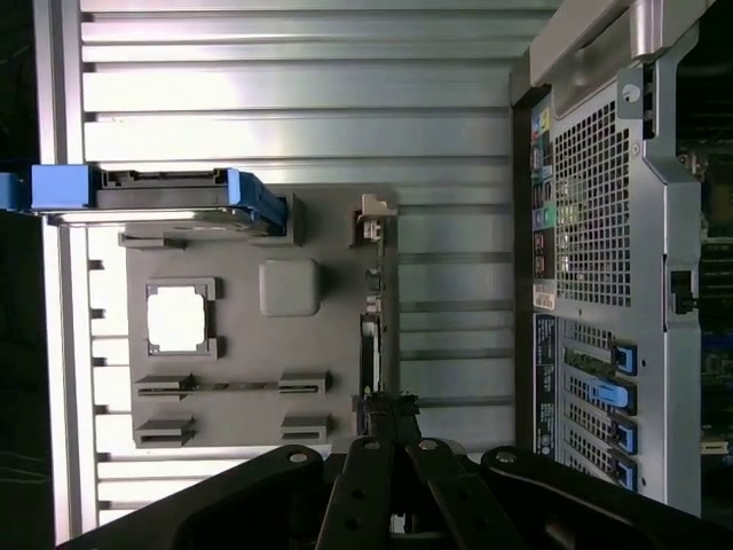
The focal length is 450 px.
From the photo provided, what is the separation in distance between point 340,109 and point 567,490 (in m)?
0.34

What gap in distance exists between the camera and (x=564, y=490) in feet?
0.29

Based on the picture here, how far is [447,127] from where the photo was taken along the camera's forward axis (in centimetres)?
36.6

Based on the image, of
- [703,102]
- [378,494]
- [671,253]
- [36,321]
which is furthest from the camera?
[36,321]

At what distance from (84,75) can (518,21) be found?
1.168 ft

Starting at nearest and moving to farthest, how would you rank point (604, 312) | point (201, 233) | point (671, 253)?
1. point (671, 253)
2. point (604, 312)
3. point (201, 233)

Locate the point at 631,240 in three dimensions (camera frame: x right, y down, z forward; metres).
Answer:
(0.135, -0.021, 0.227)

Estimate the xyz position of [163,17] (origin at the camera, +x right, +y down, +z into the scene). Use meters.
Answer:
(-0.164, -0.214, 0.363)

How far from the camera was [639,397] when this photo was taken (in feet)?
0.73

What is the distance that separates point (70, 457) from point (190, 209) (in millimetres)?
290

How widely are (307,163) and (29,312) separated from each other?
3.936 ft

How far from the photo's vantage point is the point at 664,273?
0.20 meters

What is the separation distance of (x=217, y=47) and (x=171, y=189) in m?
0.21

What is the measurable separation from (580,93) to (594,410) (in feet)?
0.69

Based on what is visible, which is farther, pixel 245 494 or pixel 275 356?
pixel 275 356

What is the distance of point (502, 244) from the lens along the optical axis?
36.8cm

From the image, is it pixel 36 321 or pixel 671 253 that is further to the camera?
pixel 36 321

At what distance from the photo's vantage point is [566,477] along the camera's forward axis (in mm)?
95

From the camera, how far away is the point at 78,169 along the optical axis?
0.677ft

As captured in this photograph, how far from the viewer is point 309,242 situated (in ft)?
1.19

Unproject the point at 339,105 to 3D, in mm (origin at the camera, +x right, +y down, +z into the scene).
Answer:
(-21, -142, 365)

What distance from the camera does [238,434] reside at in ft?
1.19

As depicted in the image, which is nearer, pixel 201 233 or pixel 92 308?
pixel 201 233
